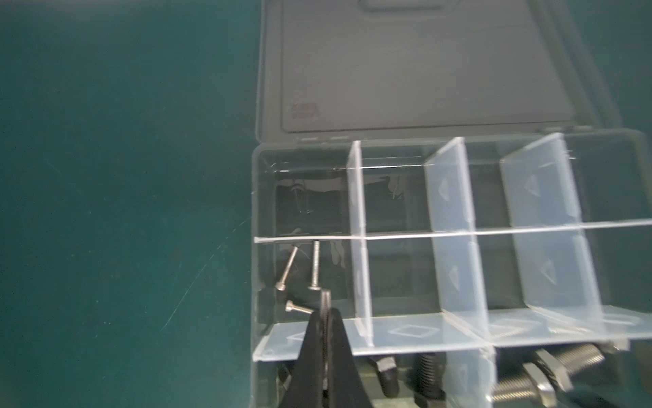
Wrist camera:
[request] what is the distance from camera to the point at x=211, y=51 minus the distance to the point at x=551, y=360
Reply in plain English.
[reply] The point at x=211, y=51 is farther by 66 millimetres.
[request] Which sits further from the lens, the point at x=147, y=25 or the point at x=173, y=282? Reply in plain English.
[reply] The point at x=147, y=25, it's more distant.
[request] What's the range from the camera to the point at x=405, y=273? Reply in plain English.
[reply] That's 197 millimetres.
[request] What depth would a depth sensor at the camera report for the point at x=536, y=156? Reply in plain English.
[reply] I'd estimate 176 millimetres.
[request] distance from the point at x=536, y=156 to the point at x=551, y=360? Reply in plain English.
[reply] I'd say 145 millimetres.
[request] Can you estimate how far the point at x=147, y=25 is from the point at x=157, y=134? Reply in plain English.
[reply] My estimate is 119 millimetres.
